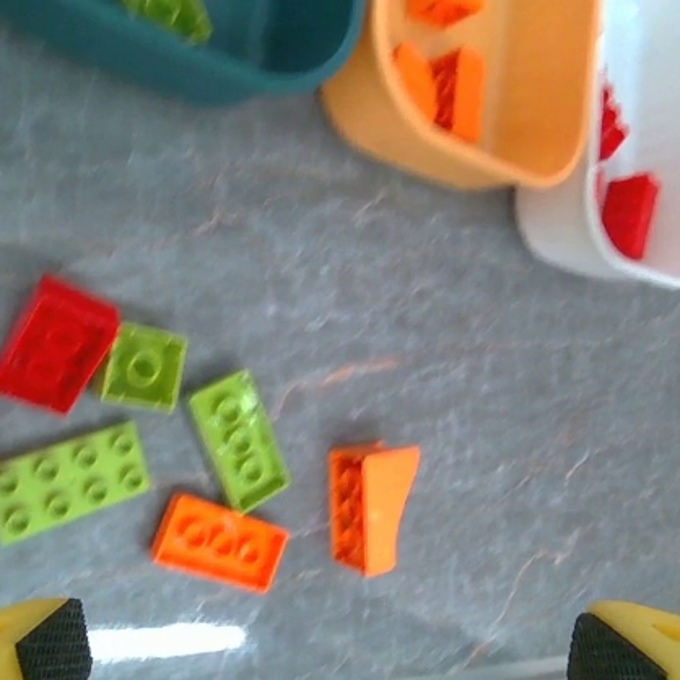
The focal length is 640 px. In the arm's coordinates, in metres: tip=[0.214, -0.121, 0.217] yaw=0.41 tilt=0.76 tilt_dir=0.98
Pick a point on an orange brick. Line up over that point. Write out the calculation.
Orange brick: pixel (207, 540)
Where the gripper would land: (19, 459)
Gap right in the picture ≈ 0.080 m
Gap up in the picture ≈ -0.048 m
Picture right, in the arm's axes = (cos(yaw), sin(yaw)) = (cos(0.41), sin(0.41)) = (0.917, 0.399)
Picture up, in the arm's axes = (-sin(yaw), cos(yaw)) = (-0.399, 0.917)
Move = gap right · picture right + gap up · picture up = 0.080 · (0.917, 0.399) + (-0.048) · (-0.399, 0.917) = (0.093, -0.012) m
New position = tip + move = (0.214, -0.121) + (0.093, -0.012) = (0.307, -0.133) m
Length of the move = √(0.093² + (-0.012)²) = 0.094 m
Lined up before moving (within 0.02 m)? 0.094 ≥ 0.02, so no
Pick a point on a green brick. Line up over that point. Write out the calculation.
Green brick: pixel (52, 487)
Where the gripper would land: (19, 459)
Gap right in the picture ≈ 0.013 m
Gap up in the picture ≈ -0.013 m
Picture right, in the arm's axes = (cos(yaw), sin(yaw)) = (cos(0.41), sin(0.41)) = (0.917, 0.399)
Picture up, in the arm's axes = (-sin(yaw), cos(yaw)) = (-0.399, 0.917)
Move = gap right · picture right + gap up · picture up = 0.013 · (0.917, 0.399) + (-0.013) · (-0.399, 0.917) = (0.017, -0.007) m
New position = tip + move = (0.214, -0.121) + (0.017, -0.007) = (0.231, -0.128) m
Length of the move = √(0.017² + (-0.007)²) = 0.018 m
Lined up before moving (within 0.02 m)? 0.018 < 0.02, so yes
